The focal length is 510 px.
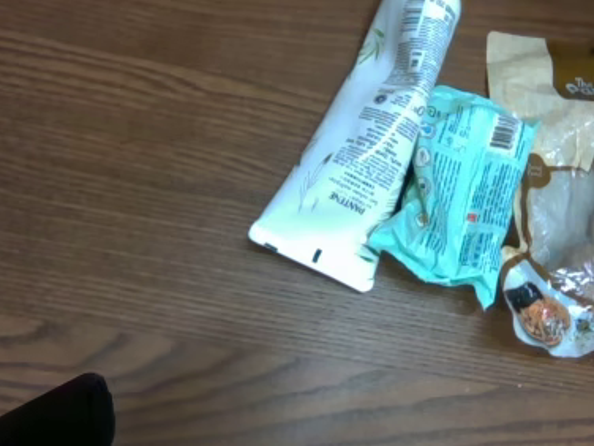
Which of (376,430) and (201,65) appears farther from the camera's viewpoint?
(201,65)

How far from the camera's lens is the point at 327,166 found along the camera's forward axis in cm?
27.8

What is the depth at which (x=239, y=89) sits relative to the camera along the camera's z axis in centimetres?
32.6

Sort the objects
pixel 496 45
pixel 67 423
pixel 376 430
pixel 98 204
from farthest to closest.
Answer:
1. pixel 496 45
2. pixel 98 204
3. pixel 376 430
4. pixel 67 423

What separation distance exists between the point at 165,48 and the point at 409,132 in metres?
0.163

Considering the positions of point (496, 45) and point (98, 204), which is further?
point (496, 45)

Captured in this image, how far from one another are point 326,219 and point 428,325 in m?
0.088

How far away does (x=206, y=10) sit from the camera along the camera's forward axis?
0.339m

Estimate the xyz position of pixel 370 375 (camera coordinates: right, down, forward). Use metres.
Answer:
(0.041, 0.085, 0.284)

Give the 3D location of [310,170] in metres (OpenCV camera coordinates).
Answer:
(0.008, -0.029, 0.280)

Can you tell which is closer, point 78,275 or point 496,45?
point 78,275

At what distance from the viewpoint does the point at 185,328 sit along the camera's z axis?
11.37 inches

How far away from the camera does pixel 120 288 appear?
29.4 centimetres

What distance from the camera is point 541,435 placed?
0.277 meters

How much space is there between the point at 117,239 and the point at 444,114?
0.201m

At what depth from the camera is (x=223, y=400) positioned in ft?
0.918

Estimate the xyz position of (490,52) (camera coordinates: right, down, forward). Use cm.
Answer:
(13.4, -11.8, 33.9)

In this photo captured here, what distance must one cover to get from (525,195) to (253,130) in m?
0.169

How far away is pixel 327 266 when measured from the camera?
285 millimetres

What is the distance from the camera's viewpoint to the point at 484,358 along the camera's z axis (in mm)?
288

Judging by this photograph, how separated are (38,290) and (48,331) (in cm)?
2.3

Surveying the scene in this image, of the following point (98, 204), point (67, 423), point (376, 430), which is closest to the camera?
point (67, 423)

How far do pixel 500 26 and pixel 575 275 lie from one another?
18.6 cm
